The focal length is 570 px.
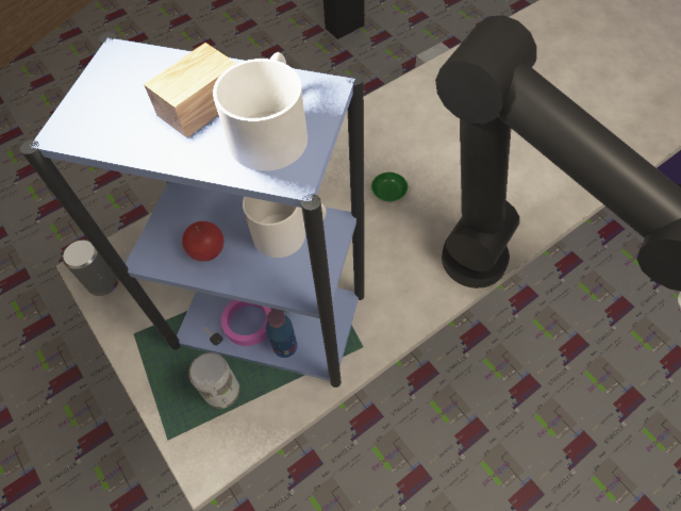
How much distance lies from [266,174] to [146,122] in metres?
0.16

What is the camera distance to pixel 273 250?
0.88m

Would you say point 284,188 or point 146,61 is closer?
point 284,188

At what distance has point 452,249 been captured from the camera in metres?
1.13

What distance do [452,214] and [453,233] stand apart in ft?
0.67

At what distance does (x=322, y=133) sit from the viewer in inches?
25.66

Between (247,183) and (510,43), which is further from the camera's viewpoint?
(510,43)

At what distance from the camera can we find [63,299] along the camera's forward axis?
2257 millimetres

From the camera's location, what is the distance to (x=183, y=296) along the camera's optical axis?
1.21 meters

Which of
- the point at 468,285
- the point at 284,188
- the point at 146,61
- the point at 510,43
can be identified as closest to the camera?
the point at 284,188

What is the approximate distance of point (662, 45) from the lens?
1555 mm

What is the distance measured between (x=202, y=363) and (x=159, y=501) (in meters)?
1.11

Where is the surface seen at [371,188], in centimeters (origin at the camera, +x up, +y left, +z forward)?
(15.2, -7.2, 130.7)

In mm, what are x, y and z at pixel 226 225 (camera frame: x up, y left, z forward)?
(49, 184, 934)

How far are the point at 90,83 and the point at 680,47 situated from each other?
60.75 inches

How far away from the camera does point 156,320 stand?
3.385ft

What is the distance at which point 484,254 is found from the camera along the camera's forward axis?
1.08 meters

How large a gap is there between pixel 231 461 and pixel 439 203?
698mm

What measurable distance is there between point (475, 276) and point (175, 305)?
2.033 ft

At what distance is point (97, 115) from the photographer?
0.68 m

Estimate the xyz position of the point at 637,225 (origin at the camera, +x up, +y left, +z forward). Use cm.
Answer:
(4.2, -41.3, 78.0)

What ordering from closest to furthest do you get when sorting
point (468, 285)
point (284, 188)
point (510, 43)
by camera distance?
point (284, 188)
point (510, 43)
point (468, 285)

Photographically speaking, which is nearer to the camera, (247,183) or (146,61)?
(247,183)
